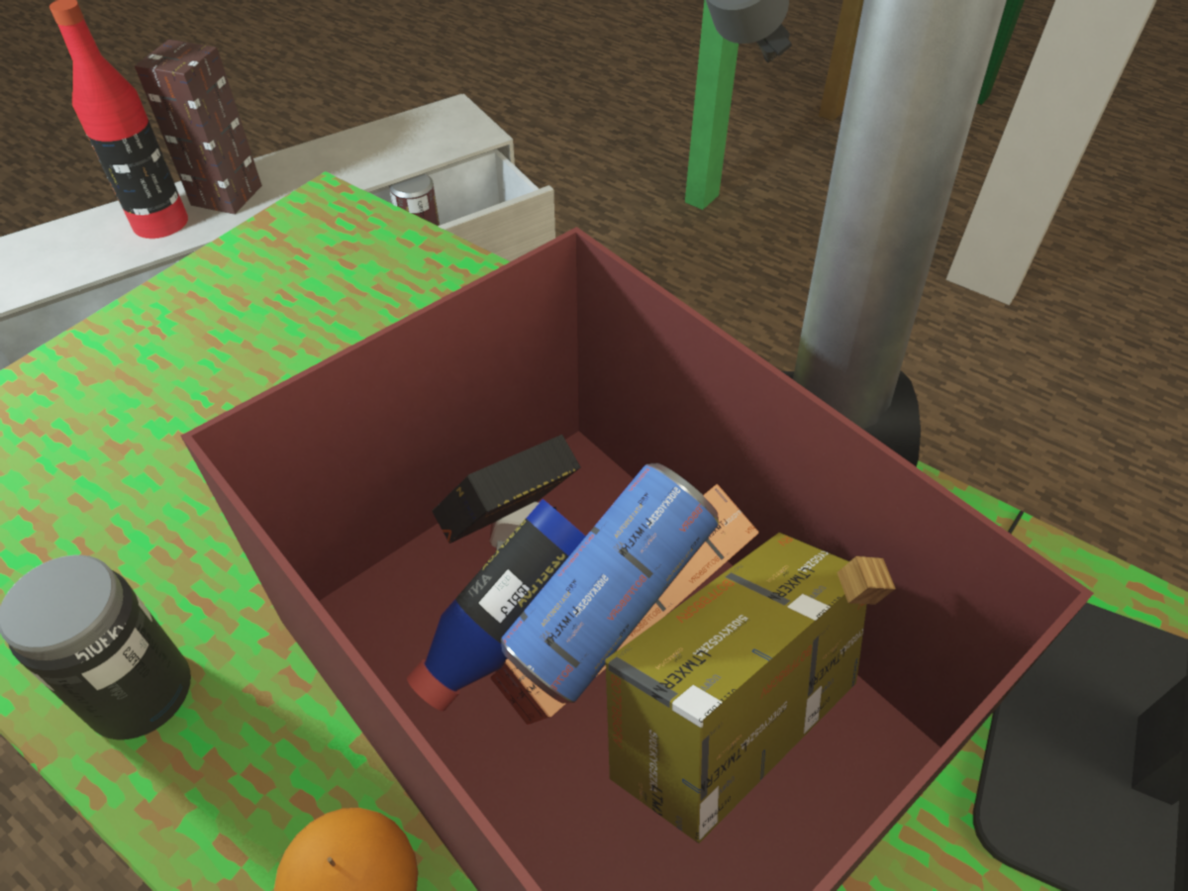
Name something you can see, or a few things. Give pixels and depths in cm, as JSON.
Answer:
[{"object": "jar", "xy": [95, 646], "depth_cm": 53.8}, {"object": "can", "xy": [610, 583], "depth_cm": 46.9}]

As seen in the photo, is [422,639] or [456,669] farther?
[422,639]

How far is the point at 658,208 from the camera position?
2.416m

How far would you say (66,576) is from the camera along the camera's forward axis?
550 mm

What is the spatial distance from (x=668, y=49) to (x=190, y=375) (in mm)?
2574

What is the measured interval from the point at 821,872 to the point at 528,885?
0.929 feet

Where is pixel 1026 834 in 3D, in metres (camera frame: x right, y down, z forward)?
(0.279, 0.251, 0.573)

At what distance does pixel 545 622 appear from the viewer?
1.538ft

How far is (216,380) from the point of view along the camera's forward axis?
843mm

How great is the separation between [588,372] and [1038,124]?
159.0cm

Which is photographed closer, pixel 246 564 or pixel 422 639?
pixel 422 639

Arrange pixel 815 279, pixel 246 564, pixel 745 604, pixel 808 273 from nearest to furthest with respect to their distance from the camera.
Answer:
pixel 745 604 → pixel 815 279 → pixel 246 564 → pixel 808 273

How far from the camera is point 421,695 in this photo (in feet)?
1.674

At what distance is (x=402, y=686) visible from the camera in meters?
0.643

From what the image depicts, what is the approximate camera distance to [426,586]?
697mm

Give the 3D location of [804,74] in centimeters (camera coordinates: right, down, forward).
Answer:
(68.4, -120.5, 288.6)

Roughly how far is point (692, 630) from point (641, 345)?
234 mm

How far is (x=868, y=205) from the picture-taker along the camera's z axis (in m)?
0.515
